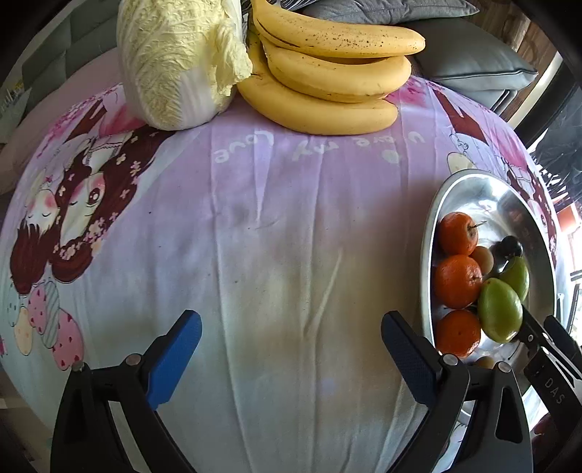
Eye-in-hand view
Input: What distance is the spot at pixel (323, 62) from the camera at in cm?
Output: Approx. 13.5 centimetres.
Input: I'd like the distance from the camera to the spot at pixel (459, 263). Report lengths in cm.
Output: Approx. 12.2 centimetres.
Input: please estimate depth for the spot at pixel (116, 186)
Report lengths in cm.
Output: Approx. 16.4 centimetres.
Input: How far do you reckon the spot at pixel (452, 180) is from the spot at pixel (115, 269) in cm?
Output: Approx. 28.3 centimetres.
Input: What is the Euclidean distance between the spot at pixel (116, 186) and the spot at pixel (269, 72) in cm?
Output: Approx. 17.9 centimetres.
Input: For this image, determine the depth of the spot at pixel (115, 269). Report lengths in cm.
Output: Approx. 14.1 centimetres.
